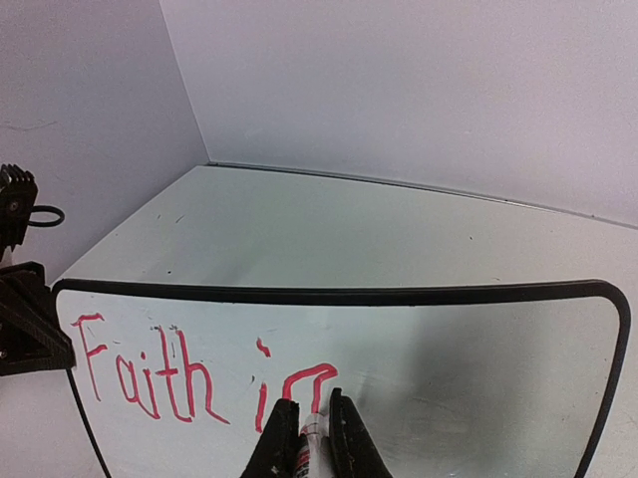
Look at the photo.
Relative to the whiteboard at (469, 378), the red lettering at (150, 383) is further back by 3.9 cm.
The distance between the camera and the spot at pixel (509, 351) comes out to 10.5 cm.
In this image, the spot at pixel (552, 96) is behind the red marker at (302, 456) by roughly 28.3 cm.
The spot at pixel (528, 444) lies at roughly 10.7 cm from the camera.
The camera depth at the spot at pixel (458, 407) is 11.2 cm.
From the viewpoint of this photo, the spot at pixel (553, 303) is 9.8 cm away.
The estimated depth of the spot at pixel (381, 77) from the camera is 48.4 cm.
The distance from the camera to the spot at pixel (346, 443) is 6.8 cm.
